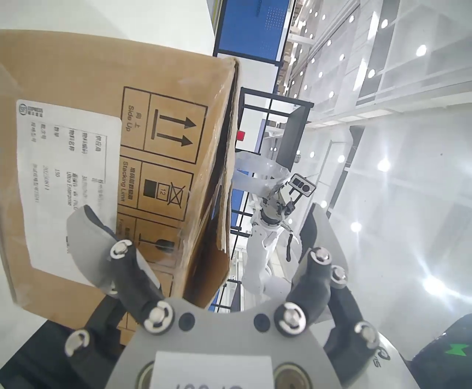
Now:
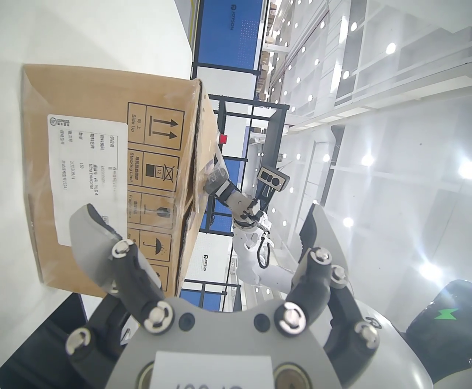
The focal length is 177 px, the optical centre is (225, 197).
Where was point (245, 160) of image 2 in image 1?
[257, 154]
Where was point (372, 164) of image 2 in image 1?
[388, 169]
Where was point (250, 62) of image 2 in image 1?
[273, 52]
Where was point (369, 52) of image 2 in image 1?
[398, 52]
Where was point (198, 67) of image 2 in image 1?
[218, 54]
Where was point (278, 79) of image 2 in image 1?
[300, 71]
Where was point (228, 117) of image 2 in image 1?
[245, 110]
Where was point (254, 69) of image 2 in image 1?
[277, 60]
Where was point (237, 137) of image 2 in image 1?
[253, 131]
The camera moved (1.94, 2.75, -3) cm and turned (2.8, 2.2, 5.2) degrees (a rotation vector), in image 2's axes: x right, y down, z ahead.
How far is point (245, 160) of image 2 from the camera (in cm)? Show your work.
Same point in image 1: (257, 154)
Lens distortion: small
Without the rotation = (257, 154) rotated by (-2.8, -2.2, -5.2) degrees = (246, 161)
Shift in x = 246 - 245 = 1 px, too small to triangulate
Depth ≈ 302.5 cm
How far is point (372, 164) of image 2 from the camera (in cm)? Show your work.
Same point in image 1: (388, 169)
Lens distortion: too large to triangulate
Depth ≈ 393.5 cm
